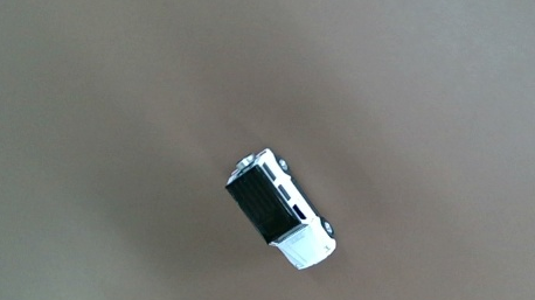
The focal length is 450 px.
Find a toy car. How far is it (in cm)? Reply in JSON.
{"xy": [262, 185], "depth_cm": 42.9}
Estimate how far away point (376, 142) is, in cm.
45.2
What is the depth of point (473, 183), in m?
0.446
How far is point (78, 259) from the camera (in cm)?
53.1
